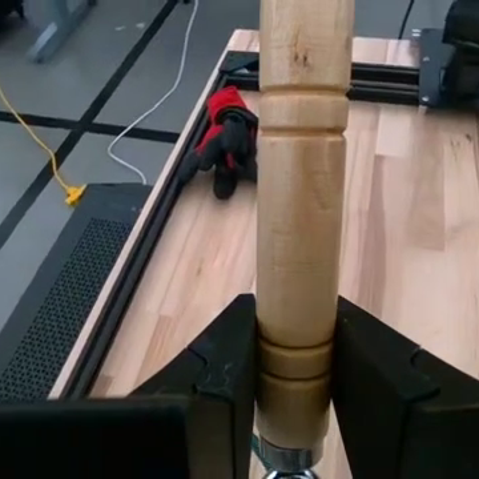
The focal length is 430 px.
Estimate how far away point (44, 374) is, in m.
0.61
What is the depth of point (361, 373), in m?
0.07
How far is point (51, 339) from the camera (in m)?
0.65
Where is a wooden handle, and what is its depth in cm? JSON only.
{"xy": [306, 25], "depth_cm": 7.5}
